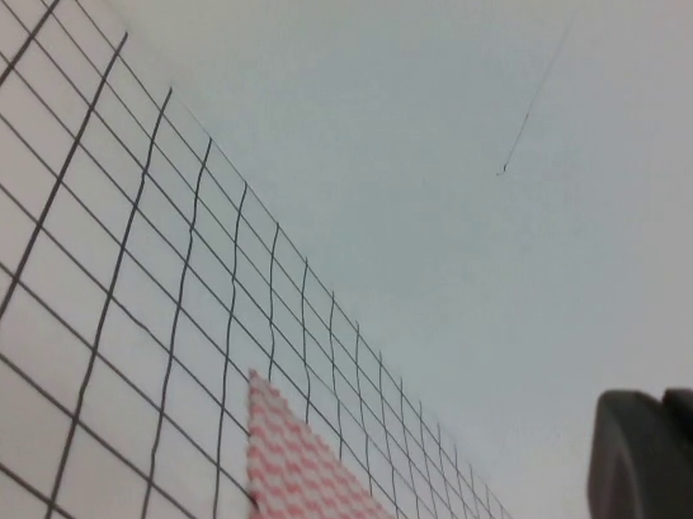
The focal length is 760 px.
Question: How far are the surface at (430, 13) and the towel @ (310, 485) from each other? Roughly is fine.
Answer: 335 millimetres.

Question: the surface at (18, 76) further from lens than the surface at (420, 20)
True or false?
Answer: False.

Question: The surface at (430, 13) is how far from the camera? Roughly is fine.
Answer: 546 millimetres.

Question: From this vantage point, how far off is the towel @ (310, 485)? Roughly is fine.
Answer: 490 millimetres.

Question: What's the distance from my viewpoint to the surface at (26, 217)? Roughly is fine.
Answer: 349 millimetres.

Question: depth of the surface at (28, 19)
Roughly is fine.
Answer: 433 millimetres.

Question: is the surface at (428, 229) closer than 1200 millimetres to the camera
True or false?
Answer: True.

